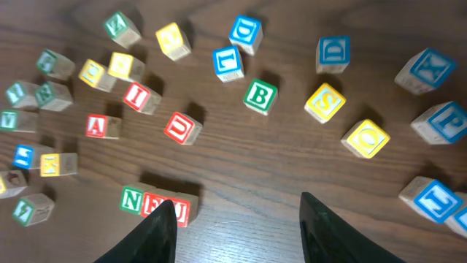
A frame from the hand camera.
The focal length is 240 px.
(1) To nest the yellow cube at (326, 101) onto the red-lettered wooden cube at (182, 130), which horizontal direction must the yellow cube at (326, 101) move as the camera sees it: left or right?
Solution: left
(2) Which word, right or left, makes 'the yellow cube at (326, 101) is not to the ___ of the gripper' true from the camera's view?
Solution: left
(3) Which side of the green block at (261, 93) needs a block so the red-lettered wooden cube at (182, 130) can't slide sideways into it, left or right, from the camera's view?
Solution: left
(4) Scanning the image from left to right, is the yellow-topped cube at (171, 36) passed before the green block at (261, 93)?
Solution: yes
